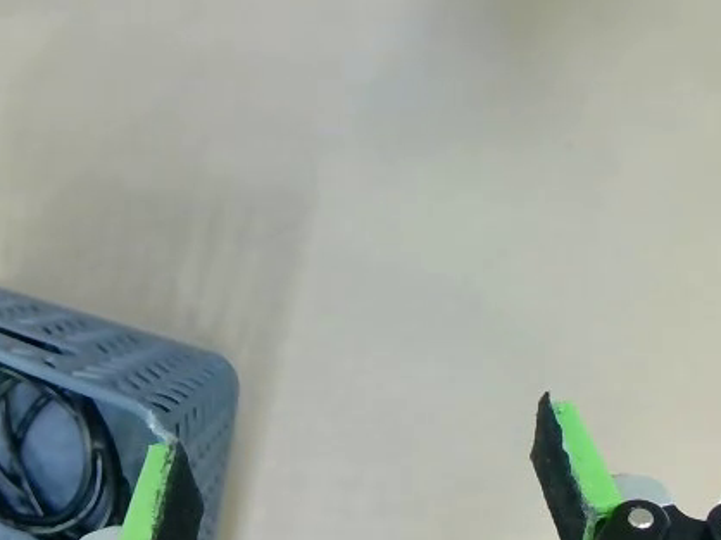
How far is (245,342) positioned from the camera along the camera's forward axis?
0.343m

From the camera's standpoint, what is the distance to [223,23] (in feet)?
1.084

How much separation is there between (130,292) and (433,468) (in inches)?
7.91

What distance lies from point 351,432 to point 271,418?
46 mm

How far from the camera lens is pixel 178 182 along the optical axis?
0.339 meters

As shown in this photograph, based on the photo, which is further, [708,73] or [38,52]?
[38,52]

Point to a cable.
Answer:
(19,444)

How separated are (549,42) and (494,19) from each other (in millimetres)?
32

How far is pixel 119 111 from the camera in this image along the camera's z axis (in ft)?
1.115

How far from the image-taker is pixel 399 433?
0.339m

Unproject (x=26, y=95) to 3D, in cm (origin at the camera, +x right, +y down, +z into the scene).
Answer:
(-21.0, -11.0, 34.5)

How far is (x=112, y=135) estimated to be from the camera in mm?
341

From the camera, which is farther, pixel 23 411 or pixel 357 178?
pixel 23 411

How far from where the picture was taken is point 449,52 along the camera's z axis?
321 mm

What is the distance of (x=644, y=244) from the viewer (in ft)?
1.046

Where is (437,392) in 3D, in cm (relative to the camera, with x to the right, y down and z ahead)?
(4.2, 6.7, 33.5)

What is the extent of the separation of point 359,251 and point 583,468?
0.230 metres
